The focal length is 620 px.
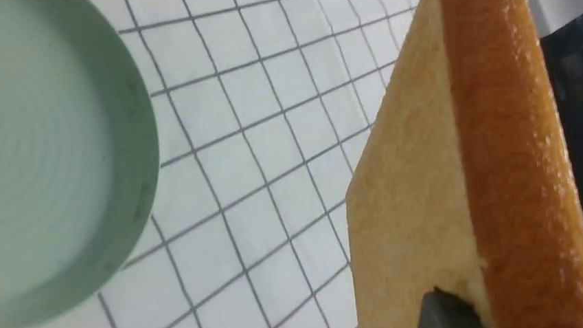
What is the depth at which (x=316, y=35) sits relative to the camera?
1.753 ft

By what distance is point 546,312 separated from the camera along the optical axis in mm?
90

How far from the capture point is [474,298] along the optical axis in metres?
0.10

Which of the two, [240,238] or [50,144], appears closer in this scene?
[50,144]

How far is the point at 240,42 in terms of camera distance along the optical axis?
453 millimetres

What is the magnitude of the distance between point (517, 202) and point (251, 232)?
31.5cm

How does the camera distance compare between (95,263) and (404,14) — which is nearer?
(95,263)

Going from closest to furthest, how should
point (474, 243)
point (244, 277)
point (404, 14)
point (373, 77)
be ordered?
point (474, 243)
point (244, 277)
point (373, 77)
point (404, 14)

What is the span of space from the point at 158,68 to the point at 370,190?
0.24 metres

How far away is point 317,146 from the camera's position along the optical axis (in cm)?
49.0

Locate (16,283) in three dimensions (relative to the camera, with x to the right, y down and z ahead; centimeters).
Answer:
(-12.2, 5.3, 26.8)

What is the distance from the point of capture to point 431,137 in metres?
0.12

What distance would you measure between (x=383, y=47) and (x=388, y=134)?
1.588 feet

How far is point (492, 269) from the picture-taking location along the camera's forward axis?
0.306 feet

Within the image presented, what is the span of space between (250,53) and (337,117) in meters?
0.10

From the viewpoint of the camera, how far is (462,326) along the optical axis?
0.10 m

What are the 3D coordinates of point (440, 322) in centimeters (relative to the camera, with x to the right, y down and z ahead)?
(2.4, 2.6, 10.3)

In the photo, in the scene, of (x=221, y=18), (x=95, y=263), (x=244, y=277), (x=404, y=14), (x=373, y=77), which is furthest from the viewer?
(x=404, y=14)

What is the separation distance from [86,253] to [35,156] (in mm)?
54

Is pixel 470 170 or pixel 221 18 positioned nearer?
pixel 470 170

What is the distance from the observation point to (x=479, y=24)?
0.374 feet

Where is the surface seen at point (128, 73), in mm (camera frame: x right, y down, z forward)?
(-90, -50, 338)

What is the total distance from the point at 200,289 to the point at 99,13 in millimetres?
165
